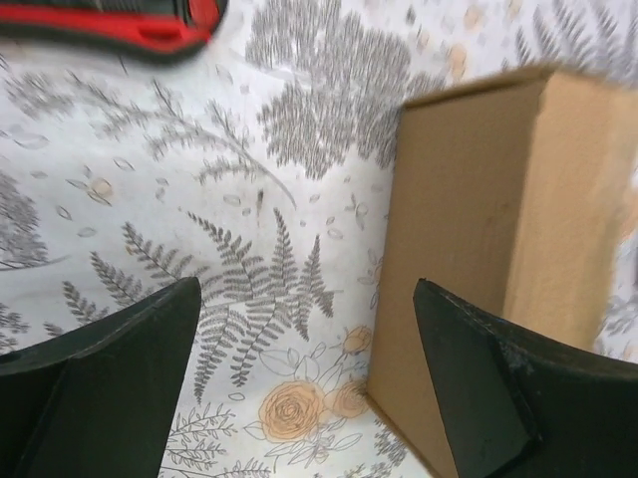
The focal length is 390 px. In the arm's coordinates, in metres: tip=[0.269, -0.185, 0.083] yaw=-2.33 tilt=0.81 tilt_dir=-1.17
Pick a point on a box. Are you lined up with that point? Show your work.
Box: at (478, 239)
Going straight down, the gripper lands at: (263, 260)
Offset right in the picture: about 0.069 m
Offset up in the picture: about 0.017 m
Picture right, in the arm's axes = (cos(yaw), sin(yaw)) = (cos(-2.33), sin(-2.33)) = (-0.688, -0.725)
Picture up, in the arm's axes = (-sin(yaw), cos(yaw)) = (0.725, -0.688)
Move = offset right * picture right + offset up * picture up = 0.069 * (-0.688, -0.725) + 0.017 * (0.725, -0.688) = (-0.035, -0.062) m
Target = tip + move = (0.269, -0.185) + (-0.035, -0.062) = (0.234, -0.247) m
Distance to move = sqrt((-0.035)^2 + (-0.062)^2) = 0.071 m
Lined up (within 0.02 m)? 0.071 >= 0.02, so no
